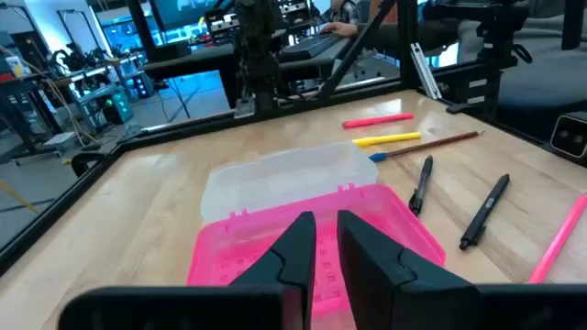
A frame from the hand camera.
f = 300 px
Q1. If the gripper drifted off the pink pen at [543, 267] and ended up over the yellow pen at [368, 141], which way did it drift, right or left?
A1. left

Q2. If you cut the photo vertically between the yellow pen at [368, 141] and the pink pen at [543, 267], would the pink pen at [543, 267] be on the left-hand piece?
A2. no

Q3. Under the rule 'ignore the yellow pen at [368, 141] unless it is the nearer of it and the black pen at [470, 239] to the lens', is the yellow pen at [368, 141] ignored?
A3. yes

